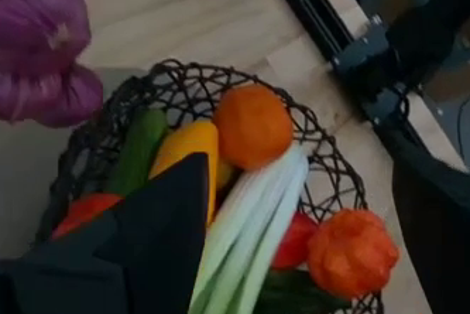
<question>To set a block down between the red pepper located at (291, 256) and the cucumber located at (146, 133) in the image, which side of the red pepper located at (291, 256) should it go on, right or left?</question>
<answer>Left.</answer>
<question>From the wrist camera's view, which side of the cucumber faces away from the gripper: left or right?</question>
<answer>Left.</answer>
